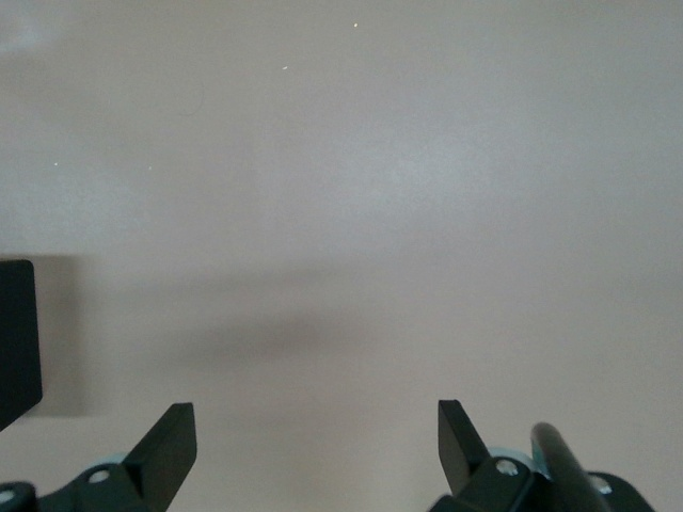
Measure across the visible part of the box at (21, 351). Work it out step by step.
Actual size ≈ 22.3 cm
Endpoints: (21, 259), (21, 416)
Size in the image = 416 − 259 = 157 px
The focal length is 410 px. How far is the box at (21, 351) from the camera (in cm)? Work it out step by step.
Distance = focal length × actual size / size in the image = 410 × 22.3 / 157 = 58.2 cm
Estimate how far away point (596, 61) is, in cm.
56.7
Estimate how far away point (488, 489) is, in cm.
9.6
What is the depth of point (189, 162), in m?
0.594
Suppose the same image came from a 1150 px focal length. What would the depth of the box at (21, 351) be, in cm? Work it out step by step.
Distance = focal length × actual size / size in the image = 1150 × 22.3 / 157 = 163.3 cm
